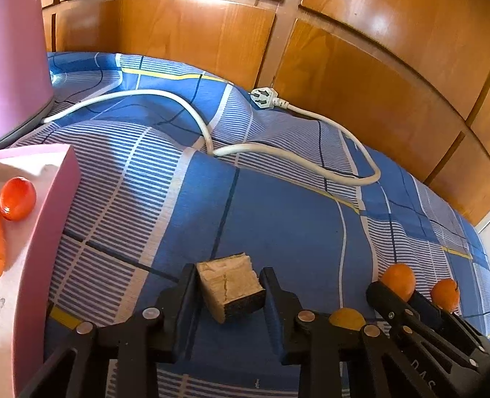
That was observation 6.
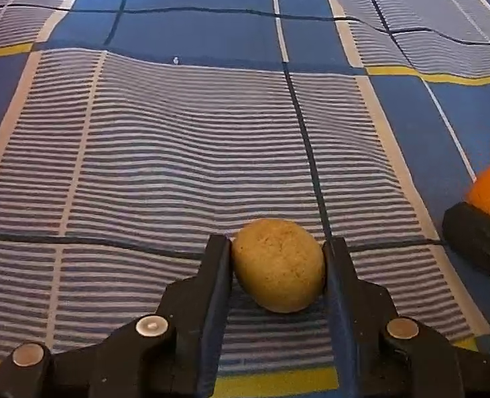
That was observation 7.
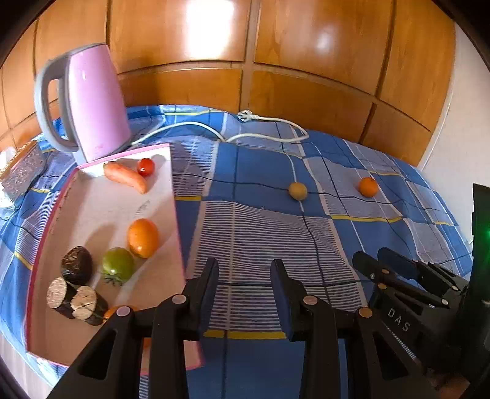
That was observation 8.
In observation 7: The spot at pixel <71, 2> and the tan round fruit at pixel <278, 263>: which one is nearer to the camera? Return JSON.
{"value": "tan round fruit at pixel <278, 263>"}
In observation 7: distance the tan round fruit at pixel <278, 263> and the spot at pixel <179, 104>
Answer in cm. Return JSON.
{"value_cm": 9.8}
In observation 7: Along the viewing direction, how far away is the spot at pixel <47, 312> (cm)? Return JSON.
{"value_cm": 11.7}
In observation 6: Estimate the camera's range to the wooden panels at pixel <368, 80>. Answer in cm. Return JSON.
{"value_cm": 25.9}
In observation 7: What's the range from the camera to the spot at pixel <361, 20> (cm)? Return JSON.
{"value_cm": 24.2}
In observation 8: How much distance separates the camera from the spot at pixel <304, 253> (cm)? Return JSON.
{"value_cm": 20.0}
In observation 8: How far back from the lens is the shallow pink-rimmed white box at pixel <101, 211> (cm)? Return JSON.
{"value_cm": 20.1}
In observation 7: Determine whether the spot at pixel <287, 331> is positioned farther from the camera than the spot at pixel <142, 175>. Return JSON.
{"value": false}
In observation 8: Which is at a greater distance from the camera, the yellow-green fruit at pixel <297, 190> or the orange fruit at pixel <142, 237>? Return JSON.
{"value": "yellow-green fruit"}
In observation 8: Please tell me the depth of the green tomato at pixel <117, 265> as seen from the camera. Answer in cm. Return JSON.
{"value_cm": 13.1}
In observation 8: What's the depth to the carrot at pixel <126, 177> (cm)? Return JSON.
{"value_cm": 22.7}
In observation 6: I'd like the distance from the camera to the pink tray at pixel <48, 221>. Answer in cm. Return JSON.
{"value_cm": 8.2}
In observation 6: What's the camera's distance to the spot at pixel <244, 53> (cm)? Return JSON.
{"value_cm": 26.0}
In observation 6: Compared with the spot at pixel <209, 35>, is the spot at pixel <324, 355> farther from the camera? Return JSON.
{"value": false}
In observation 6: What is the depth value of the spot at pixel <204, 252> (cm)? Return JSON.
{"value_cm": 12.7}
